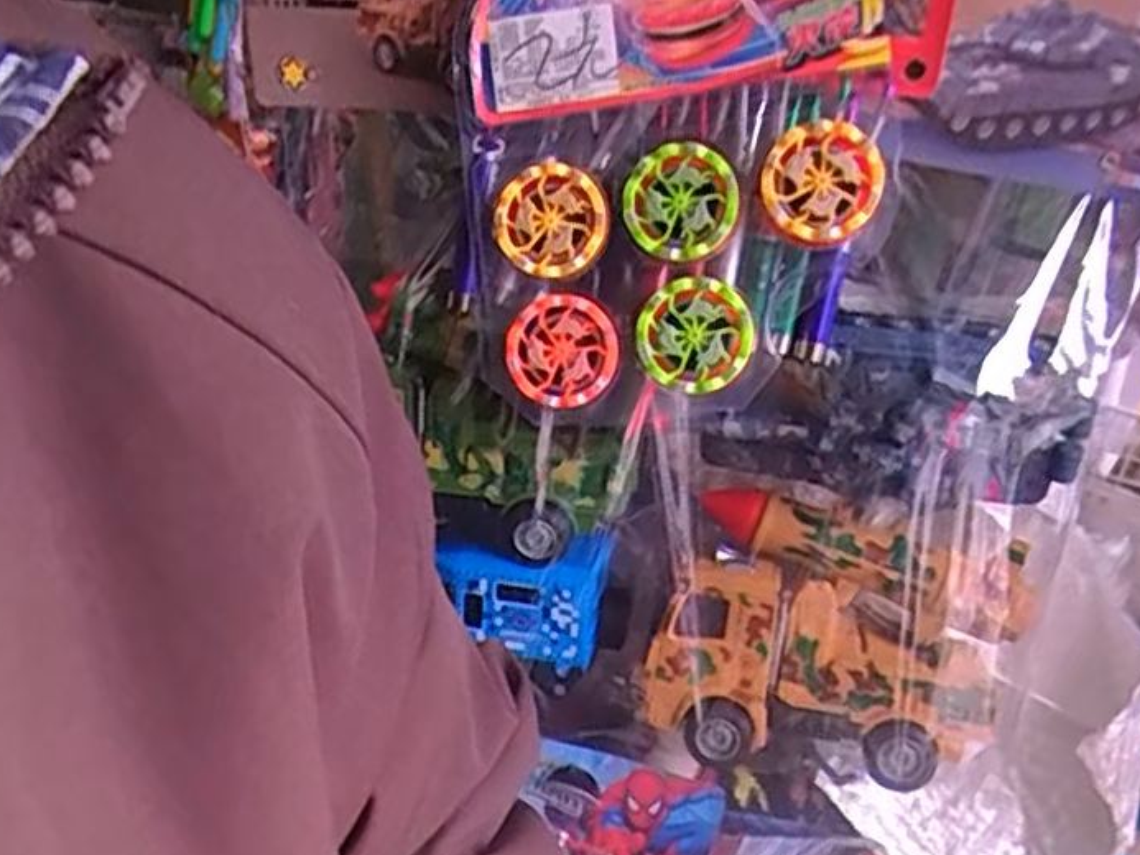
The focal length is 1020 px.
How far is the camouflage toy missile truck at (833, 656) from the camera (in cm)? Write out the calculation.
Endpoints: (654, 634), (1020, 634)
True span ≈ 16.1 cm
Span in the image = 1020 − 654 = 366 px
Distance from the camera = focal length × true span / span in the image = 1020 × 16.1 / 366 = 44.9 cm
